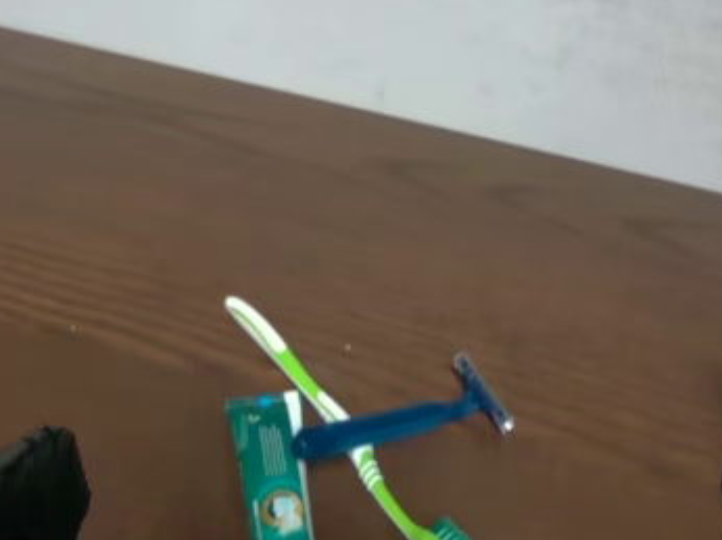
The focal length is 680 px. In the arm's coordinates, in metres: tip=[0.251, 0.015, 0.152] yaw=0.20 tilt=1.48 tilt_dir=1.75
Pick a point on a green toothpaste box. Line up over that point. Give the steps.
Green toothpaste box: at (266, 415)
Where the gripper would land: below the image
Gap right in the image: about -0.020 m
Gap up in the image: about 0.142 m
Image right, in the arm's axes = (cos(yaw), sin(yaw)) = (cos(0.20), sin(0.20)) = (0.980, 0.199)
Image up, in the arm's axes = (-sin(yaw), cos(yaw)) = (-0.199, 0.980)
Move = gap right * image right + gap up * image up = -0.020 * (0.980, 0.199) + 0.142 * (-0.199, 0.980) = (-0.048, 0.135) m
Target = tip + move = (0.251, 0.015) + (-0.048, 0.135) = (0.203, 0.150) m
Distance to move = sqrt((-0.048)^2 + 0.135^2) = 0.143 m
Already lined up (within 0.02 m)? 0.143 >= 0.02, so no
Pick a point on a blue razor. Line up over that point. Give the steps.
Blue razor: at (330, 438)
Where the gripper would land: below the image
Gap right in the image: about 0.008 m
Gap up in the image: about 0.132 m
Image right, in the arm's axes = (cos(yaw), sin(yaw)) = (cos(0.20), sin(0.20)) = (0.980, 0.199)
Image up, in the arm's axes = (-sin(yaw), cos(yaw)) = (-0.199, 0.980)
Move = gap right * image right + gap up * image up = 0.008 * (0.980, 0.199) + 0.132 * (-0.199, 0.980) = (-0.018, 0.131) m
Target = tip + move = (0.251, 0.015) + (-0.018, 0.131) = (0.233, 0.146) m
Distance to move = sqrt((-0.018)^2 + 0.131^2) = 0.132 m
Already lined up (within 0.02 m)? 0.132 >= 0.02, so no
